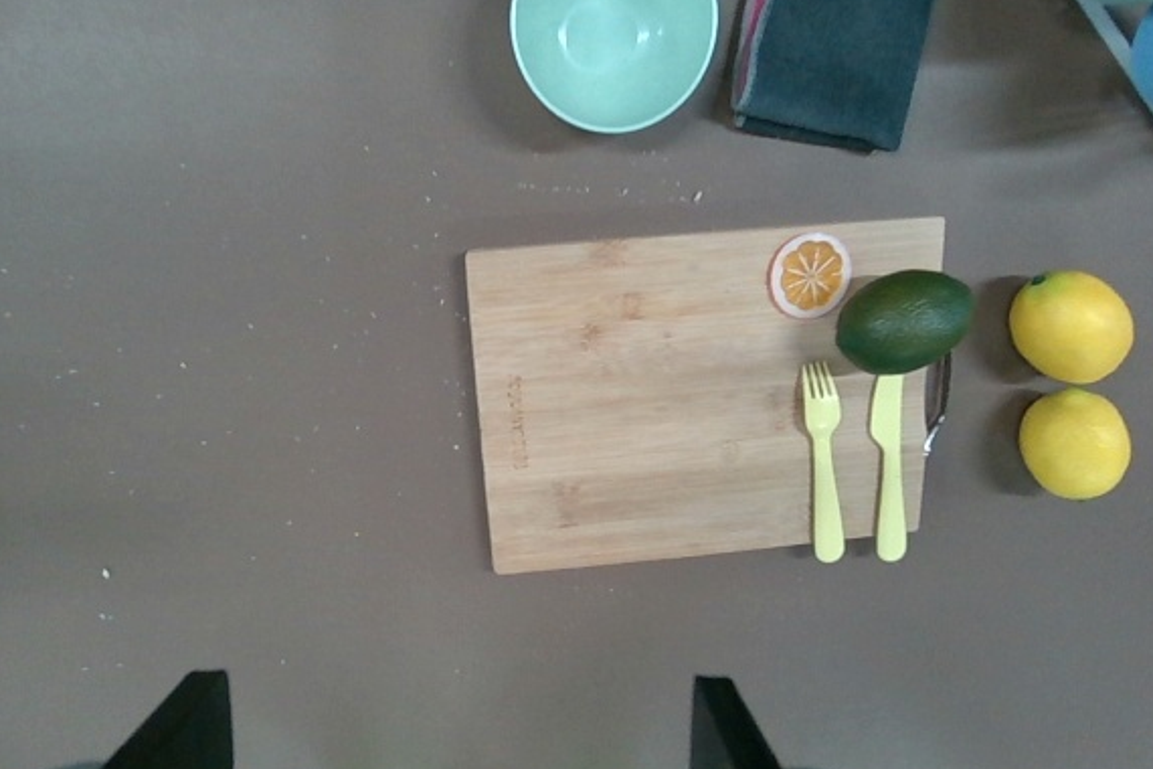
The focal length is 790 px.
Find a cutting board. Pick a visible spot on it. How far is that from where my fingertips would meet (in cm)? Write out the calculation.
Where the fingertips would meet: at (469, 695), depth ≈ 16.4 cm
Cutting board: at (698, 395), depth ≈ 55.4 cm
Forward = object depth − fingertip depth = 55.4 − 16.4 = 39.0 cm
Right of the fingertips ≈ 13.7 cm
Down from the fingertips ≈ -7.0 cm
Total distance = √(forward² + right² + down²) = √(39.0² + 13.7² + (-7.0)²) = 41.9 cm
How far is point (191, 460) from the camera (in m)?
0.56
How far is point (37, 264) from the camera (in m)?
0.51
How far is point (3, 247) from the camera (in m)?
0.51
